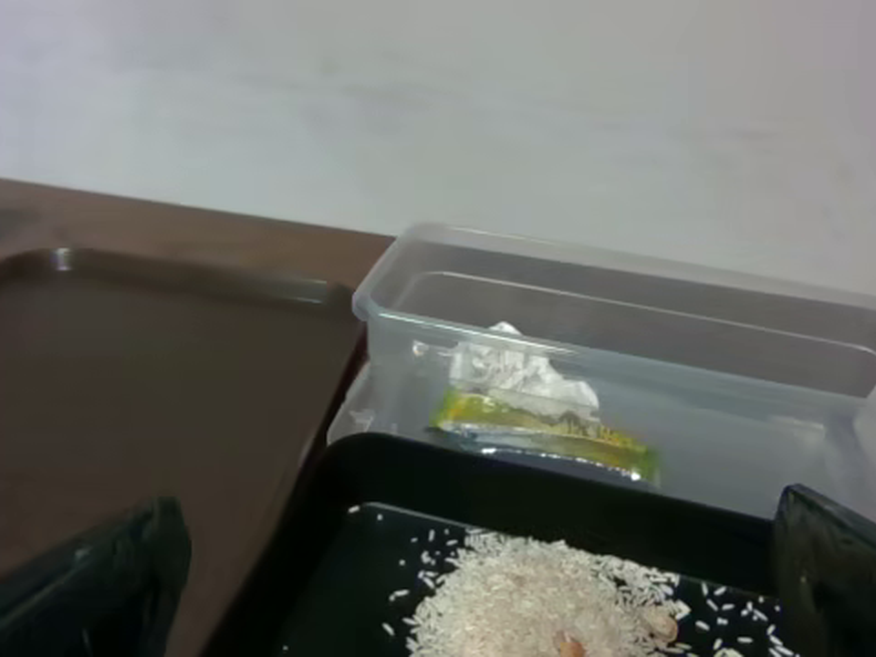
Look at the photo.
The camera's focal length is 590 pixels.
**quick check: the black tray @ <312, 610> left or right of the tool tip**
left

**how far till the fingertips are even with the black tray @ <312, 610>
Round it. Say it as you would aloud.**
four inches

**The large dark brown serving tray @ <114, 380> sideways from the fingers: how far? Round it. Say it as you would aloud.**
left by nine inches

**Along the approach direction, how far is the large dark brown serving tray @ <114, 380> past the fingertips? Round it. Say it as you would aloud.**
ten inches

